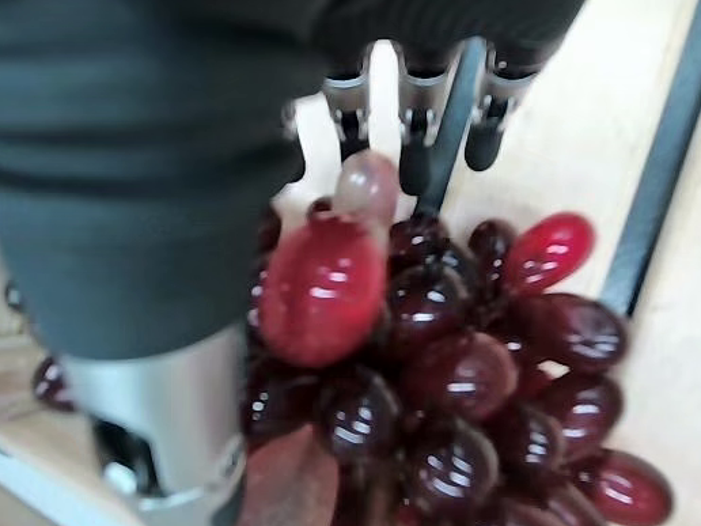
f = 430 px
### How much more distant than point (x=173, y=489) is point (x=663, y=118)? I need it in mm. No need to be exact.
about 96 millimetres

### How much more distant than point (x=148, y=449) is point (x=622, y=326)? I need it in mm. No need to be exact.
about 53 millimetres

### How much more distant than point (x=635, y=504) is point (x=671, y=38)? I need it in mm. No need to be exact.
about 44 millimetres

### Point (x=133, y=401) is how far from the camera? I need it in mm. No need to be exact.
about 64 millimetres

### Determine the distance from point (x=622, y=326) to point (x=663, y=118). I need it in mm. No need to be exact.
about 99 millimetres

